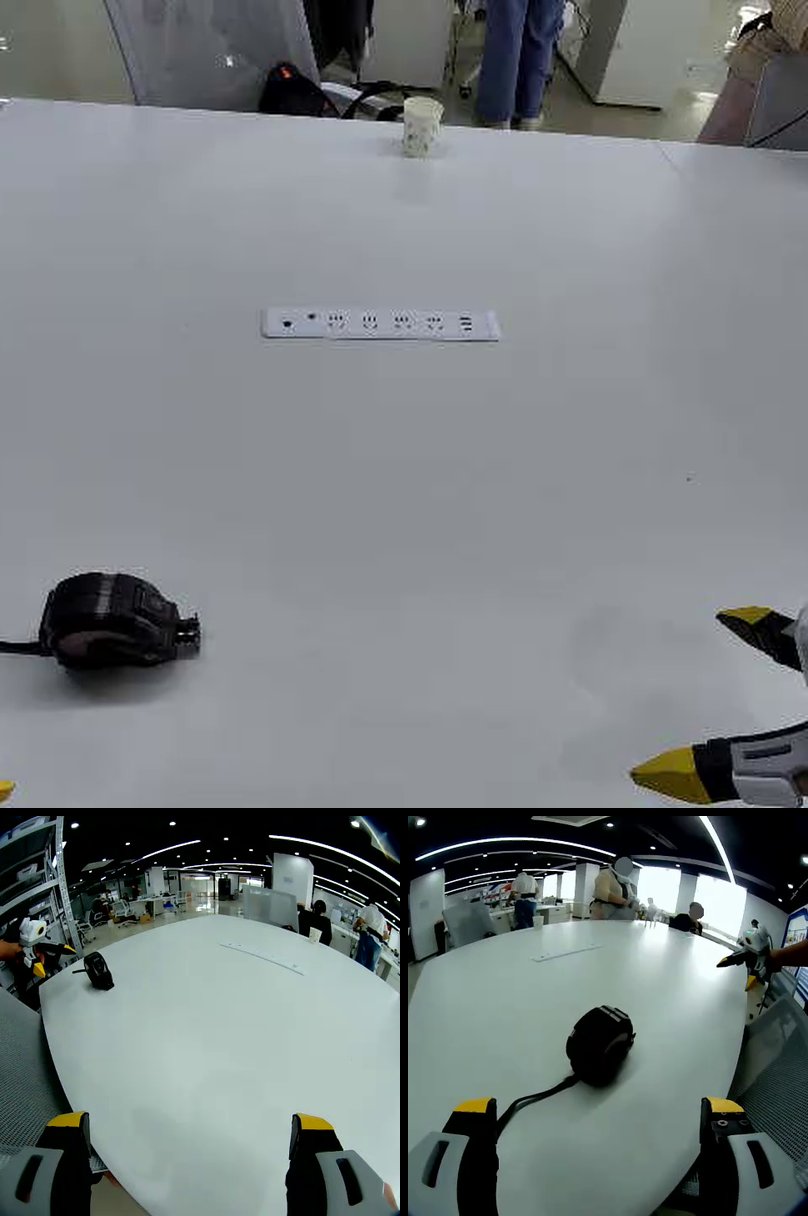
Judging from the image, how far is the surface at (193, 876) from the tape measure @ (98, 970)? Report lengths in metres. 6.168 m
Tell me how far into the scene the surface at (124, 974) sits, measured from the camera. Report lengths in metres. 0.410 m
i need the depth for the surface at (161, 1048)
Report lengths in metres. 0.247 m
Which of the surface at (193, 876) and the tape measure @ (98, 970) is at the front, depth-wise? the tape measure @ (98, 970)
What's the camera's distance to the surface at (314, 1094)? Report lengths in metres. 0.185 m
